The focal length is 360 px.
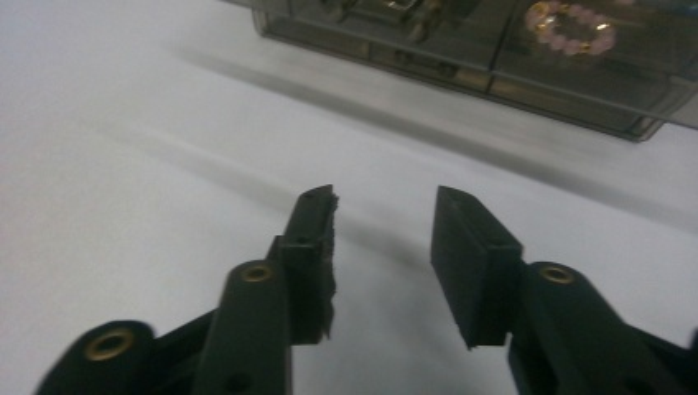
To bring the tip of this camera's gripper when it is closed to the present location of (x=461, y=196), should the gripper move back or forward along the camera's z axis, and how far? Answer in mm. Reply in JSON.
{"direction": "back", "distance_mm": 18}

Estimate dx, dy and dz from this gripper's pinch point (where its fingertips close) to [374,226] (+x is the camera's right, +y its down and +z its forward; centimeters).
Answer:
(0.3, 0.6, 4.5)

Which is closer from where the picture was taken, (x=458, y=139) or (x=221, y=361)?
(x=221, y=361)

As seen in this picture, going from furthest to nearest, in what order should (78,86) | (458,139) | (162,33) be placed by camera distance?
(162,33) > (78,86) > (458,139)

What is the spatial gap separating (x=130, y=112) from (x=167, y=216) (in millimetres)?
79

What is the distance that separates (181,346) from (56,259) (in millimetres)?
129

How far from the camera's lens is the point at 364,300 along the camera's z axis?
0.139 m

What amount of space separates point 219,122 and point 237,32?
0.087 meters

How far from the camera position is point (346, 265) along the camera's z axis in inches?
5.79

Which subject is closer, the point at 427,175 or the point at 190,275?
the point at 190,275

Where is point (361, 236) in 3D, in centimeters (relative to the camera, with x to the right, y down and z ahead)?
(0.6, 1.7, 15.4)

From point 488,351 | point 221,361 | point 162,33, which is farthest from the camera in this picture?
point 162,33

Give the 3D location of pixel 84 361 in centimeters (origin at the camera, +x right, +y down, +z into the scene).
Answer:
(-3.8, 2.4, 5.2)

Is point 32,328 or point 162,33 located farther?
point 162,33

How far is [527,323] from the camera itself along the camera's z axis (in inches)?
2.68

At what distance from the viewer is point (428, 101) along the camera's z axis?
0.659 ft

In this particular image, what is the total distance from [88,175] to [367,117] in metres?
0.144

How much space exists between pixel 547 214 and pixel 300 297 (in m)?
0.130

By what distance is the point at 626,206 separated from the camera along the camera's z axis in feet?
0.524

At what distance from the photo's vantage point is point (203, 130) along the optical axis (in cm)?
19.2

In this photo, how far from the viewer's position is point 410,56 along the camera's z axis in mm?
201

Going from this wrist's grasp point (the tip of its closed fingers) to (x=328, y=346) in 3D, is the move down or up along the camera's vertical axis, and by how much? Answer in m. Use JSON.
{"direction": "down", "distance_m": 0.048}

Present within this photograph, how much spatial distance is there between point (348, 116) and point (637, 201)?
14.4 centimetres

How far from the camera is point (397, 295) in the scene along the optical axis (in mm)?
140

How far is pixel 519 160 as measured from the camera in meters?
0.176

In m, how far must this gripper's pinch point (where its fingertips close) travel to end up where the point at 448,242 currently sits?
0.027

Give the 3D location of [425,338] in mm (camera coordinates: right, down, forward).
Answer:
(28, 52, 130)
